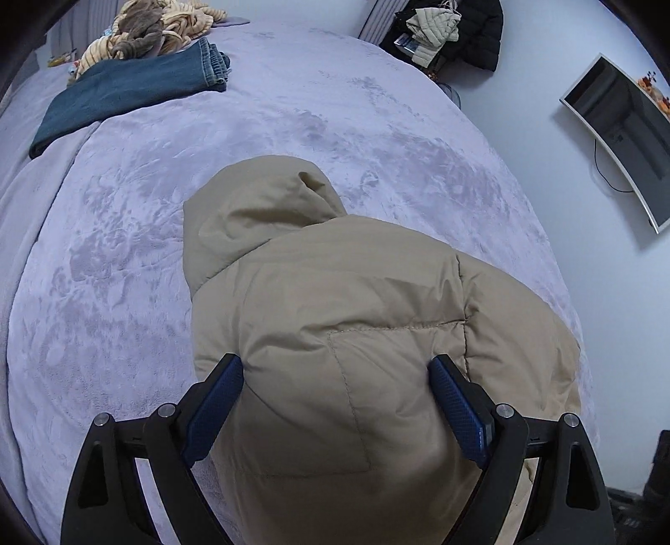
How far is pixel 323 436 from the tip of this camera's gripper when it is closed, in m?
0.043

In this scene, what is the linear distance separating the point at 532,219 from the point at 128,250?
2.249ft

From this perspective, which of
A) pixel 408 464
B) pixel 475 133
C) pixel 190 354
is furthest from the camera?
pixel 475 133

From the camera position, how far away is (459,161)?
0.432m

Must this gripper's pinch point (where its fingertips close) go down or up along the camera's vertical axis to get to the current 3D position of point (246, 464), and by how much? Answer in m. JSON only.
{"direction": "down", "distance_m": 0.053}

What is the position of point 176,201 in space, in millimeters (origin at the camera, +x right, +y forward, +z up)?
(-163, 222, 88)

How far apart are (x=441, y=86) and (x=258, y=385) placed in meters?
2.144

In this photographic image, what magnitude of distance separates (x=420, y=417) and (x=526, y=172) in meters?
1.492

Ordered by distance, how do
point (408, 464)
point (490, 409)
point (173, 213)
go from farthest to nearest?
point (173, 213)
point (408, 464)
point (490, 409)

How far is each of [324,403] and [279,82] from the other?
57.9 centimetres

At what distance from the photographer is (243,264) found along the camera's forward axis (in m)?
0.145

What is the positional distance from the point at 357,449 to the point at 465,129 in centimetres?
74.0

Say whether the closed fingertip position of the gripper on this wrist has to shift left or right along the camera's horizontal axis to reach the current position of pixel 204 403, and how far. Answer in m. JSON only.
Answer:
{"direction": "left", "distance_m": 0.046}

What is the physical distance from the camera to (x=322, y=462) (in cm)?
9.8

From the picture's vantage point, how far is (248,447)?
4.11 inches

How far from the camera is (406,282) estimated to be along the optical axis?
0.135 meters

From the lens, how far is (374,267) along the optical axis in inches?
5.50

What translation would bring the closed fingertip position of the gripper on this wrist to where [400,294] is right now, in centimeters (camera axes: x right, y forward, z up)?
(3.5, 0.3, 3.1)

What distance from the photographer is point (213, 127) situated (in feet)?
0.918

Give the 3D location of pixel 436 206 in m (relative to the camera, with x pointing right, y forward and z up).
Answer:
(0.149, 0.343, 0.117)

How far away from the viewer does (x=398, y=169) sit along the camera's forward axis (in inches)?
13.80

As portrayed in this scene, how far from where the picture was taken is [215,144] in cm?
26.5

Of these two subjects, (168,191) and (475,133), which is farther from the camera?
(475,133)

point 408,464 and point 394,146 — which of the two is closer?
point 408,464

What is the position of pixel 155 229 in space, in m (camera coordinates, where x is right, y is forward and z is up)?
(-0.176, 0.205, 0.056)

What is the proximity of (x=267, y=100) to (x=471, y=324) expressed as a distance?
1.486ft

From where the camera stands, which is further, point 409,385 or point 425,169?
point 425,169
